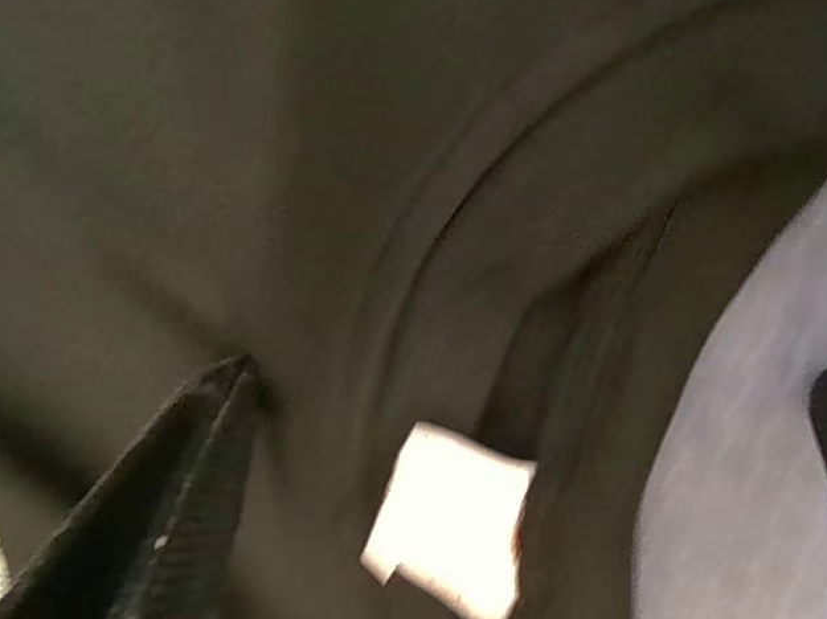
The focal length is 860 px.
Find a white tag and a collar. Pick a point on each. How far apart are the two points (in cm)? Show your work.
White tag: pixel (450, 517), depth: about 12.9 cm
Collar: pixel (570, 241), depth: about 10.4 cm
Offset across the image: about 4.0 cm
Depth offset = 12.9 - 10.4 = 2.5 cm
Straight-line distance = sqrt(offset across the image^2 + depth offset^2) = sqrt(4.0^2 + 2.5^2) = 4.7 cm
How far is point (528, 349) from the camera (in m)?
0.115
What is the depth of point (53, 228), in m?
0.115
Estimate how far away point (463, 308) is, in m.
0.112
